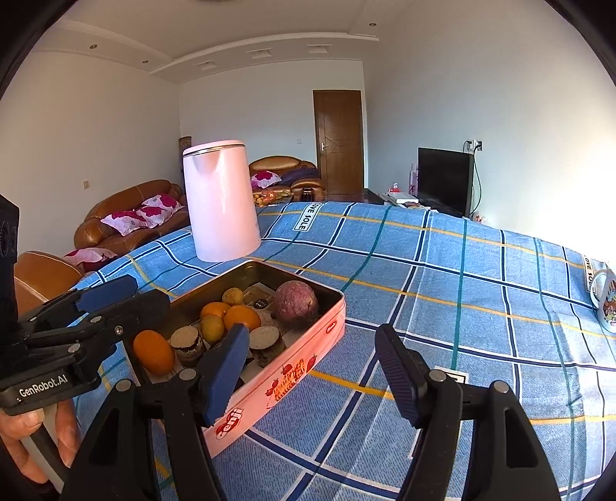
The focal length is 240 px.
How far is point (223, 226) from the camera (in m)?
0.397
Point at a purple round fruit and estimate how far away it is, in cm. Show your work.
Location: (296, 303)
Opposite edges: (292, 280), (299, 326)
Size in pixels = √((299 − 292)² + (326 − 280)²) = 47 px
Actual size ≈ 4.6 cm
Depth = focal length × actual size / size in pixels = 240 × 4.6 / 47 = 23.5 cm
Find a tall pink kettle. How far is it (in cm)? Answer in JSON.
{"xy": [219, 192], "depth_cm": 37.1}
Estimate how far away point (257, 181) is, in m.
3.308
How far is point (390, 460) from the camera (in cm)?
11.8
